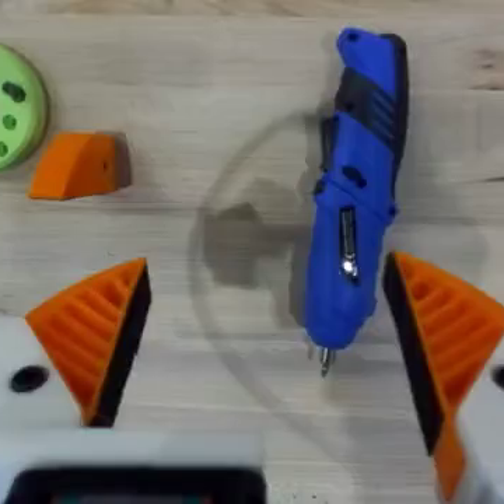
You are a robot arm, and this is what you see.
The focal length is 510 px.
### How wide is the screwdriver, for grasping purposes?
5.2 cm

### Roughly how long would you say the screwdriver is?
20.1 cm

